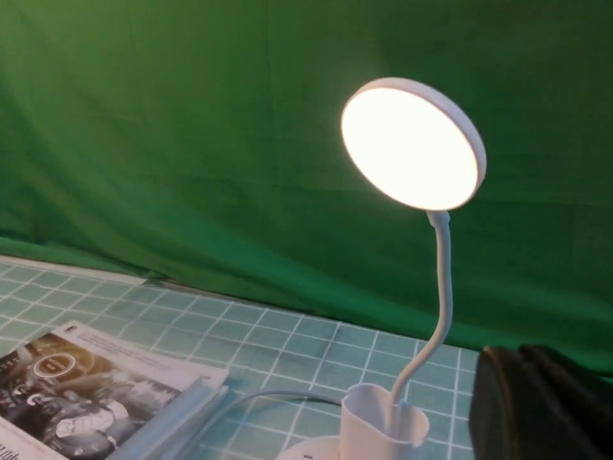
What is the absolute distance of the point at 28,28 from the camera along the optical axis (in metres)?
0.735

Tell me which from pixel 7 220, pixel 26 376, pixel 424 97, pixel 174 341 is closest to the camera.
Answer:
pixel 424 97

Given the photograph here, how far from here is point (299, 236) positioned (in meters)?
0.695

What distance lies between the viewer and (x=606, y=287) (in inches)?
23.46

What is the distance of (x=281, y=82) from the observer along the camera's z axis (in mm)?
631

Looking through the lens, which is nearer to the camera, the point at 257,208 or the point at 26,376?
the point at 26,376

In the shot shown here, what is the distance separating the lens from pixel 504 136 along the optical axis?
0.574 m

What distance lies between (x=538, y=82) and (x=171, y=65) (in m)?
0.394

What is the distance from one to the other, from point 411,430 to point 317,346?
0.226m

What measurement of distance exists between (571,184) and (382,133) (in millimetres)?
318

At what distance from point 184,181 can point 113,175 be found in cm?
10.8

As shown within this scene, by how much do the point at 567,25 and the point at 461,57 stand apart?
0.304 feet

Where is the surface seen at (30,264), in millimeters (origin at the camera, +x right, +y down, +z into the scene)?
(-380, 48, 789)

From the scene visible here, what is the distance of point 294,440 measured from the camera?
0.523 m

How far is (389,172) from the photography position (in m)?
0.344

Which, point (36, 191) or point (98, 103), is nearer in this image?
point (98, 103)

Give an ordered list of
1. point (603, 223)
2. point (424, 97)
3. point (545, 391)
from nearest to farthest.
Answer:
point (545, 391) → point (424, 97) → point (603, 223)

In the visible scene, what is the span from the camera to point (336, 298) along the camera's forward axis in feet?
2.279

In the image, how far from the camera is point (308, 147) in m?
0.649

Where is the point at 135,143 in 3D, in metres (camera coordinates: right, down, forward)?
(-0.218, -0.110, 0.731)

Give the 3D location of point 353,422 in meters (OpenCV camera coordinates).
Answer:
(0.035, 0.145, 0.437)

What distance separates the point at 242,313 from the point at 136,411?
9.38 inches
